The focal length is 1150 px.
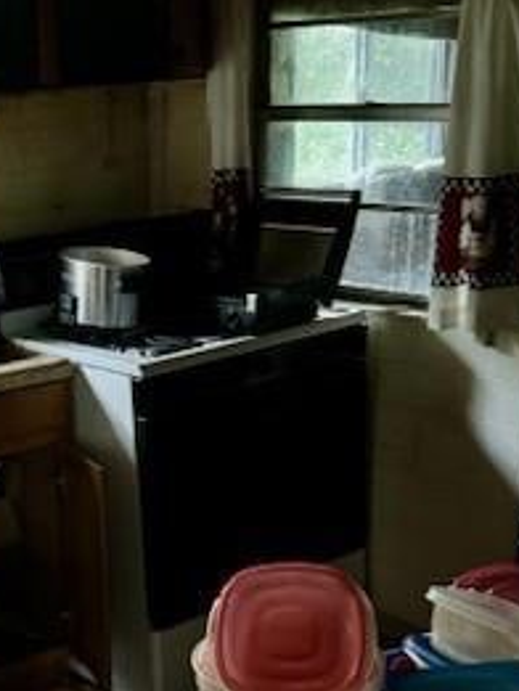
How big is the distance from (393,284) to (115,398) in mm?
988

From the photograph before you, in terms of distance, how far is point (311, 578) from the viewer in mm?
1174

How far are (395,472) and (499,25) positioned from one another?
120 centimetres

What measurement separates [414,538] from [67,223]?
4.59ft

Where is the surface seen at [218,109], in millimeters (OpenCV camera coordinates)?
(-126, -666, 3466)

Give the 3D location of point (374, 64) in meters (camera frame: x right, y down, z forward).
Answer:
(0.30, -0.74, 3.32)

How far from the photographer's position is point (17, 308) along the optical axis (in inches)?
122

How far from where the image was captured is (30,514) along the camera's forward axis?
3041 mm

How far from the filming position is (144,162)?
3.77m

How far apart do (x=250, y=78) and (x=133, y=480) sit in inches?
51.2

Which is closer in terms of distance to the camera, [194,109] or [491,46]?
[491,46]

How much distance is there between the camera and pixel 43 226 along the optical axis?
3482 millimetres

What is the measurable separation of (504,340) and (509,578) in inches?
67.9

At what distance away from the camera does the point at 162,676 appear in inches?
111

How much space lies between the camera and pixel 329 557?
3263 millimetres

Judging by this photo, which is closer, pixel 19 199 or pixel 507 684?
pixel 507 684

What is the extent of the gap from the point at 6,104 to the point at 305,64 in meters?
0.86

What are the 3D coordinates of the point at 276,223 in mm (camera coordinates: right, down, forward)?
(43, -337, 3395)

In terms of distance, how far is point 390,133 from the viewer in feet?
10.9

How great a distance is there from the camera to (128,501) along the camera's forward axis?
2789 mm

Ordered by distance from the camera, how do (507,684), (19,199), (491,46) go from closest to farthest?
(507,684), (491,46), (19,199)

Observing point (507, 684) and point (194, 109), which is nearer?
point (507, 684)

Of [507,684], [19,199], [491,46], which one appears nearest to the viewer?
[507,684]
